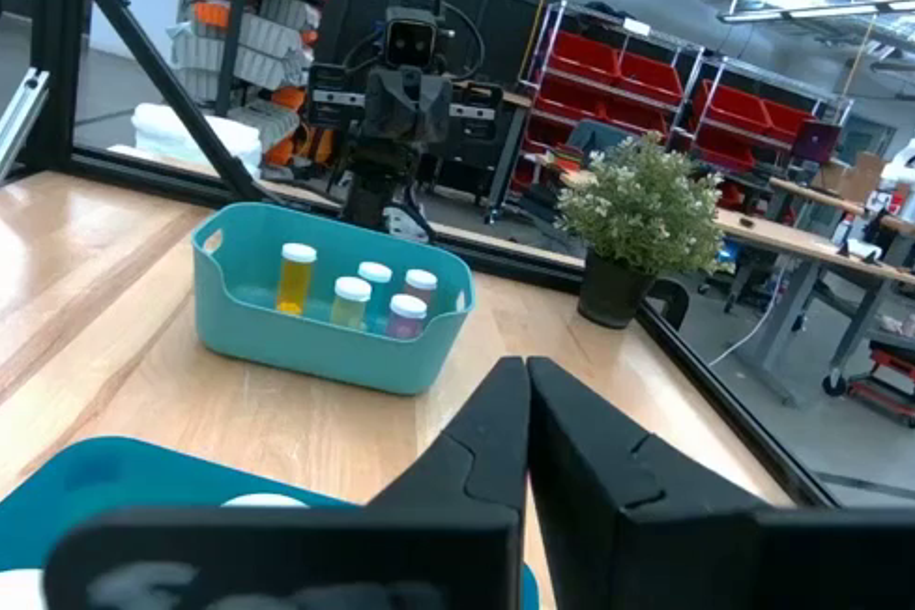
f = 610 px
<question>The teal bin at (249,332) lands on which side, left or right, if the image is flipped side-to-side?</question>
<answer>right</answer>
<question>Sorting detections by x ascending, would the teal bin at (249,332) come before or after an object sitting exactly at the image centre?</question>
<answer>before</answer>
